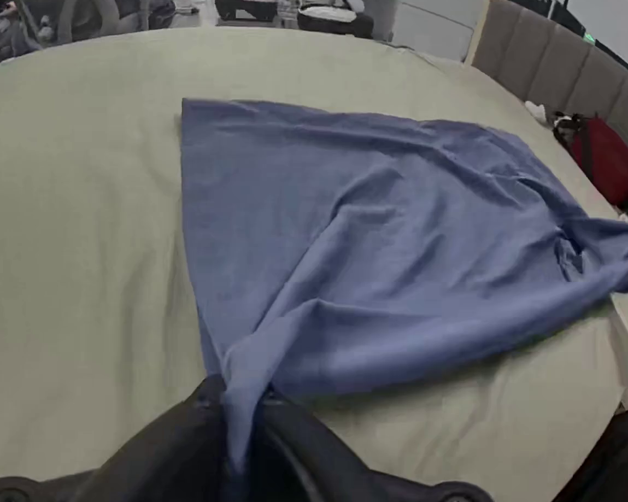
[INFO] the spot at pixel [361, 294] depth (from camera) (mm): 243
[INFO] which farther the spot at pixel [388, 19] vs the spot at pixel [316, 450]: spot at pixel [388, 19]
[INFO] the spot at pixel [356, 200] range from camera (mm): 312
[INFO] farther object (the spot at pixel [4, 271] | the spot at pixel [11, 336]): spot at pixel [4, 271]
